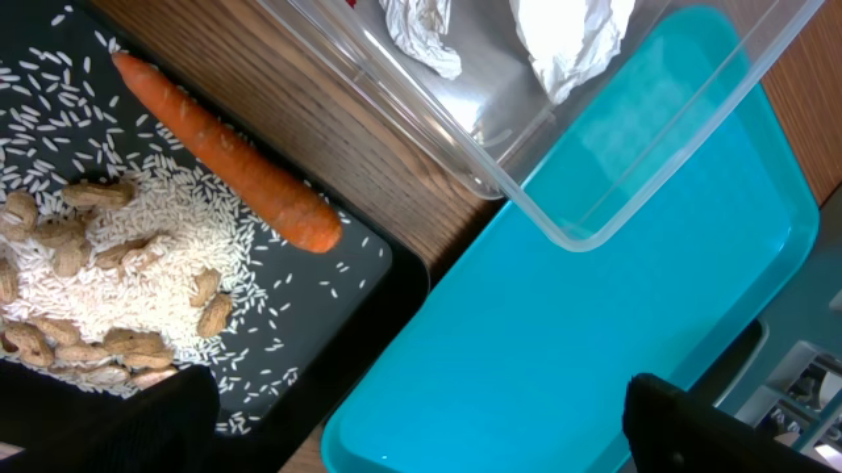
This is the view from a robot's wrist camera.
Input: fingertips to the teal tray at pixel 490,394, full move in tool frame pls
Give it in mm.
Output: Right 54 mm, down 192 mm, forward 181 mm
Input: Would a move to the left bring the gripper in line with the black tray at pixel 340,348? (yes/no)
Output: Yes
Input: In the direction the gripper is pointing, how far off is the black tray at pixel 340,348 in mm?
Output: ~146 mm
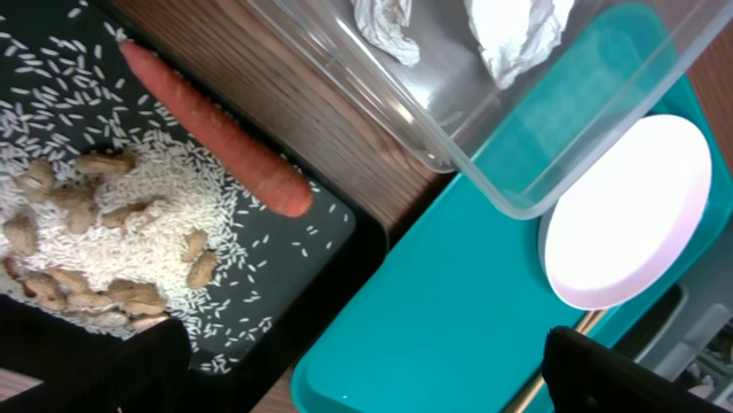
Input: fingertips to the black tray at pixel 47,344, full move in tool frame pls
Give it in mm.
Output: Left 196 mm, down 103 mm, forward 95 mm
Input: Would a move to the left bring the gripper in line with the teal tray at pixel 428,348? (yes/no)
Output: No
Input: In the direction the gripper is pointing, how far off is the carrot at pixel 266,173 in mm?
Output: ~129 mm
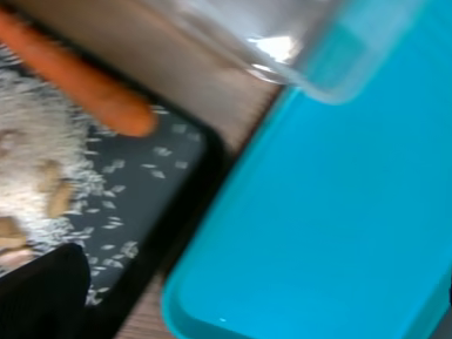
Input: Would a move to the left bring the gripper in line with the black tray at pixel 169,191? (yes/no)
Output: Yes
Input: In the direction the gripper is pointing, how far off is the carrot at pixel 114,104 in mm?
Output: ~150 mm
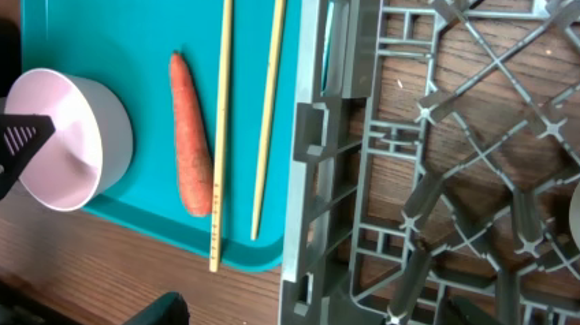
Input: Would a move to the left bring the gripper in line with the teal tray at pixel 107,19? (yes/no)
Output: Yes
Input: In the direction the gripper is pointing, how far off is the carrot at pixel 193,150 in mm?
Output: ~240 mm
